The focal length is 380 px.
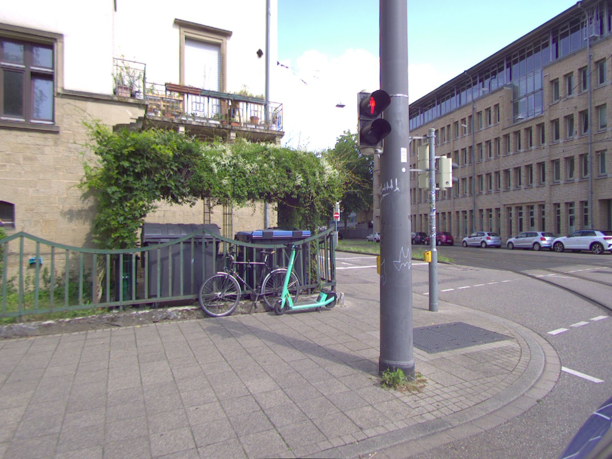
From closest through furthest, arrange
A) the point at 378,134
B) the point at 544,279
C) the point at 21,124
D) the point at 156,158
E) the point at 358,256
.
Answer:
the point at 378,134 → the point at 156,158 → the point at 21,124 → the point at 544,279 → the point at 358,256

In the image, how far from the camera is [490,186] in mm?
39383

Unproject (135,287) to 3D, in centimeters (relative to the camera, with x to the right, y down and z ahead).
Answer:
(-297, 98, 660)

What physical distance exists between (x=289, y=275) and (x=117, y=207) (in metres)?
3.01

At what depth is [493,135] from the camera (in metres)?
38.5

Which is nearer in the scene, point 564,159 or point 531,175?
point 564,159

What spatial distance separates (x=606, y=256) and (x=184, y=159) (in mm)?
23229

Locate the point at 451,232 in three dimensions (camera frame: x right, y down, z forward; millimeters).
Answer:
(17278, 307, 45369)

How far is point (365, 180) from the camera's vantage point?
6683 cm

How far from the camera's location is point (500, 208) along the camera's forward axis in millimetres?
38202

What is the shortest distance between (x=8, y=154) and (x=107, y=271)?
4.79 meters

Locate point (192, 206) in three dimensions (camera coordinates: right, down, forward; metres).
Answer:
(-3.54, -0.69, 11.79)

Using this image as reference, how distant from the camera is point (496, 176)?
3821cm

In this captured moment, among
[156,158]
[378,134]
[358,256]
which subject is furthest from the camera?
[358,256]

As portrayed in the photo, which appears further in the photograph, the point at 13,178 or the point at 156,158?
the point at 13,178

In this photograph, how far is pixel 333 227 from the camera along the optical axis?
7.30 meters

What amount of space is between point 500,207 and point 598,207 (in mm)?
9974

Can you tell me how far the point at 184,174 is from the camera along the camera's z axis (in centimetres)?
690

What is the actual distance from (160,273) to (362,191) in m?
65.4

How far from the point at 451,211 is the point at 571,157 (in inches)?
580

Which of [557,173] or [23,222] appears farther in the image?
[557,173]

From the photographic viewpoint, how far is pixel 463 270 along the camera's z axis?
46.6ft

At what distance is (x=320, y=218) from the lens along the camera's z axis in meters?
8.09
